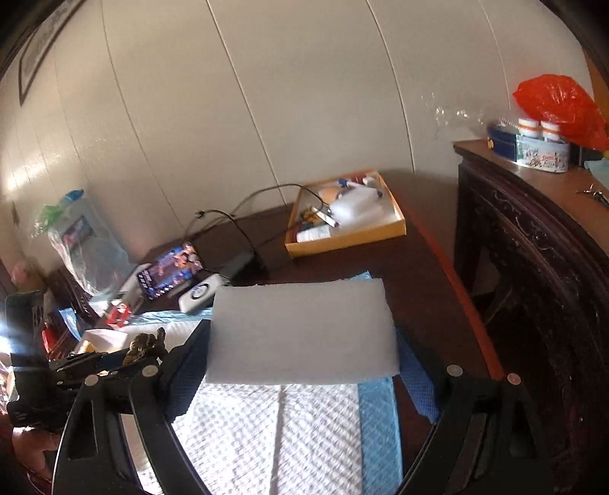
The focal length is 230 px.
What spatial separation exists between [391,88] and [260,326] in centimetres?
62.3

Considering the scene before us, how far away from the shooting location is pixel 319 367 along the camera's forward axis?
0.307ft

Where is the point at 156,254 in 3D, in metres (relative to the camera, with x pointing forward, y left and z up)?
(0.710, 0.512, 0.012)

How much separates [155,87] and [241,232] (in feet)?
1.796

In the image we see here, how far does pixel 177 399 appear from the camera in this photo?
0.213 feet

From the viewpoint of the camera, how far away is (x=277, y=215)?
60.1 centimetres

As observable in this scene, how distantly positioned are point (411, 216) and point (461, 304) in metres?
0.220

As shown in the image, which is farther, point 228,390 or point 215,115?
point 215,115

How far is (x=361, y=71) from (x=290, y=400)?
669mm

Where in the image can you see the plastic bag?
[560,103]

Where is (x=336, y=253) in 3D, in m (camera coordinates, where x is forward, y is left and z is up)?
(0.391, -0.057, 0.008)

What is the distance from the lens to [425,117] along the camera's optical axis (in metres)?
0.481

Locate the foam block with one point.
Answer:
(301,331)

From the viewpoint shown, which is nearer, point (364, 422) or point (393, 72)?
point (364, 422)

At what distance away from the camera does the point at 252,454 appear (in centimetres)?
17.1

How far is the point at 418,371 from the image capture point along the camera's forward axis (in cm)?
7.4

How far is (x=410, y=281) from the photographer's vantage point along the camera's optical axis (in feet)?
0.954

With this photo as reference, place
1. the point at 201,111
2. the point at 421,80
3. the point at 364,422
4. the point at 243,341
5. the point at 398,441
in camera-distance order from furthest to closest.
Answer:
the point at 201,111 > the point at 421,80 > the point at 364,422 > the point at 398,441 > the point at 243,341

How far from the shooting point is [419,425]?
5.94 inches
